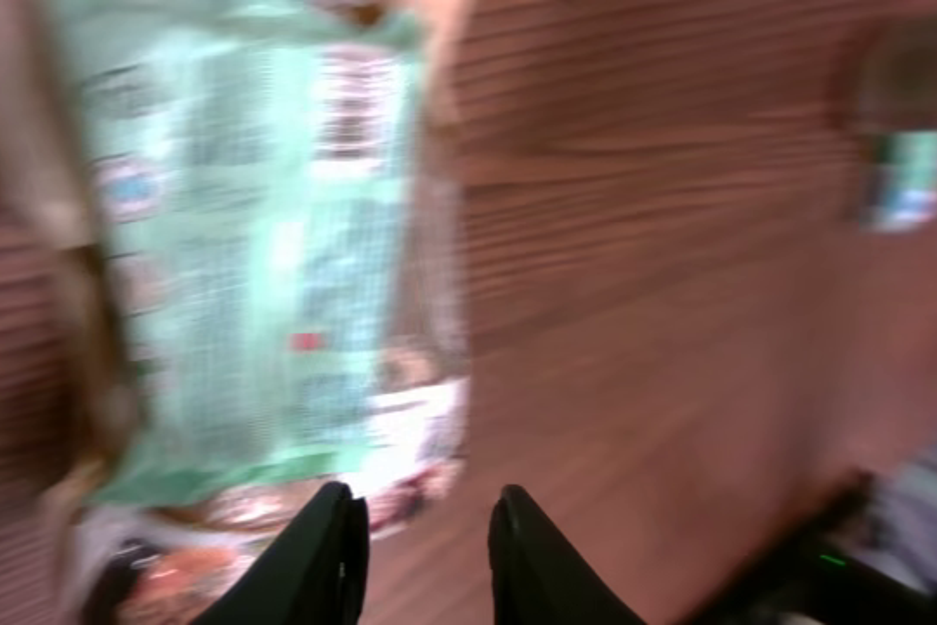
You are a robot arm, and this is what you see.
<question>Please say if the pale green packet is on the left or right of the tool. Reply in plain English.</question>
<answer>With respect to the fingers, the pale green packet is located on the left.</answer>
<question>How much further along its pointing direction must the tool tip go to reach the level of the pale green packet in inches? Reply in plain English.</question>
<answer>Ignoring sideways offset, the pale green packet is ahead of the fingertips along the gripper's pointing direction by 2.2 inches.</answer>
